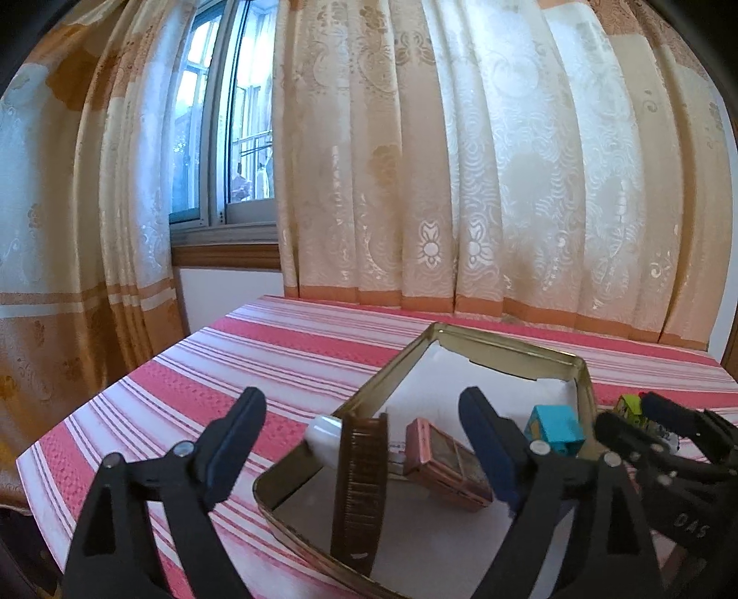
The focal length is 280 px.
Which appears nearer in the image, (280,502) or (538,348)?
(280,502)

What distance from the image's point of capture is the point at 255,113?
2.096 feet

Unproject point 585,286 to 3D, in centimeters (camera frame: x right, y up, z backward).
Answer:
(41.3, 5.3, -39.8)

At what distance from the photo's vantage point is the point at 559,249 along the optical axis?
1.239 ft

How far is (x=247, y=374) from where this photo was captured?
1.031ft

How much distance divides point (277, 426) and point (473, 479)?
175 mm

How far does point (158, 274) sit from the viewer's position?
64.6 centimetres

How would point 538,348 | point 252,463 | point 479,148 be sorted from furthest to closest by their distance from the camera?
point 479,148
point 538,348
point 252,463

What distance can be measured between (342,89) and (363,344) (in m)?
0.430

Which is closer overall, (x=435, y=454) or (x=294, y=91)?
(x=435, y=454)

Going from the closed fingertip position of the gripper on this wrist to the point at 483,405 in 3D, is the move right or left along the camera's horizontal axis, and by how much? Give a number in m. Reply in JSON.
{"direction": "right", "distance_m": 0.044}

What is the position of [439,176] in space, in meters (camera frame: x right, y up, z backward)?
(0.124, 0.222, -0.397)

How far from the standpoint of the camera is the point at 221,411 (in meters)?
0.248

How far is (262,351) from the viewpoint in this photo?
1.200 ft

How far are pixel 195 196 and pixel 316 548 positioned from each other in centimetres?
93.9

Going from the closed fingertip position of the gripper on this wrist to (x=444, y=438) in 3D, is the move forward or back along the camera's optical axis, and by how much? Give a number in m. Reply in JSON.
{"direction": "forward", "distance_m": 0.030}

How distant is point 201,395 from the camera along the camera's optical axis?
269mm

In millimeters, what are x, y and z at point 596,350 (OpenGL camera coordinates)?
(401, -60, -353)

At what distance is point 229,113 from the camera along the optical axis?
623mm

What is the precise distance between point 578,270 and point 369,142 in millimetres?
421

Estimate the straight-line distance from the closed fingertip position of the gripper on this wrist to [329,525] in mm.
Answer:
100

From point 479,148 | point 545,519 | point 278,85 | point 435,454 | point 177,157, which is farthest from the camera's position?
point 177,157

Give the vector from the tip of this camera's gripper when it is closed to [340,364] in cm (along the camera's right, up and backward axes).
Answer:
(-2.6, -2.5, -21.2)

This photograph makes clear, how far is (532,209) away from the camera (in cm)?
38.4

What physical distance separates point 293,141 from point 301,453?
0.509 meters

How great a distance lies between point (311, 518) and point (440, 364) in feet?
0.741

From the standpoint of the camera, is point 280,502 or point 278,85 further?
point 278,85
